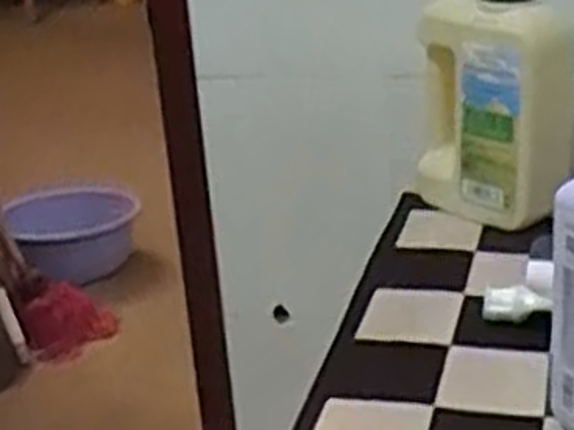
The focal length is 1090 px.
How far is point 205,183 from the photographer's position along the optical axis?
135.9 centimetres

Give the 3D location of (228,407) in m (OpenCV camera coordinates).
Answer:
(-0.080, 0.264, 1.494)

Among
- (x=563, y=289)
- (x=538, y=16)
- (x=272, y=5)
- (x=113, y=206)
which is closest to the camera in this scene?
(x=563, y=289)

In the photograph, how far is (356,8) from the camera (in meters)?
1.244

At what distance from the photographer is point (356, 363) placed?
0.862m

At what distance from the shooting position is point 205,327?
147.7 cm

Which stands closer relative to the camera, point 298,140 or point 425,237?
point 425,237

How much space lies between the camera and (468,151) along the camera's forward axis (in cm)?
107.7

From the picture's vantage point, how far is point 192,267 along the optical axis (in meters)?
1.425

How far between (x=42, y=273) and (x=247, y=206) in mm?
1429

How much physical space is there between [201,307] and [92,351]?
1.039 metres

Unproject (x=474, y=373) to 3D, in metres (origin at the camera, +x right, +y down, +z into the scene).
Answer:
(0.146, 0.123, 0.843)

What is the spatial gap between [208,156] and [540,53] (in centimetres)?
48.2

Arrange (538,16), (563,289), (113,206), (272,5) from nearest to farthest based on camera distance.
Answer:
1. (563,289)
2. (538,16)
3. (272,5)
4. (113,206)

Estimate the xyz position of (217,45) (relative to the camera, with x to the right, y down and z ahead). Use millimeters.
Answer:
(-79, -193, 1258)

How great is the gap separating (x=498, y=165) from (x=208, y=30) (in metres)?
0.396

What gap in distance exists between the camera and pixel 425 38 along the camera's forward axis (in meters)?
1.108

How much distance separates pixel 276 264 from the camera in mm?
1388

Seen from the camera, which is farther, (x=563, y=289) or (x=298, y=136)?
(x=298, y=136)

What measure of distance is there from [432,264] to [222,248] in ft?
1.330

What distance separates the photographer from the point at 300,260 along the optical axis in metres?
1.385

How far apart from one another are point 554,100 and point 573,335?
0.353m

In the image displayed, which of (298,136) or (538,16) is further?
(298,136)
